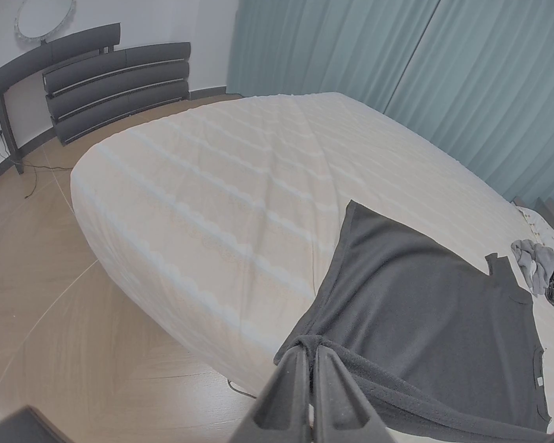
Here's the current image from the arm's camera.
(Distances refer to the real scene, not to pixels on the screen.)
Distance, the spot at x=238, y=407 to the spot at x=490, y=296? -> 67.5 centimeters
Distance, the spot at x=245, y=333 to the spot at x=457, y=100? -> 177.8 centimeters
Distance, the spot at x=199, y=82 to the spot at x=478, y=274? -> 253.2 centimeters
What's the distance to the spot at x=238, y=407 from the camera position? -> 41.3 centimeters
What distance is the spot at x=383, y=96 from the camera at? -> 128.1 centimeters
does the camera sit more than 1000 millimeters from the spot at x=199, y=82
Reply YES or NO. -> YES
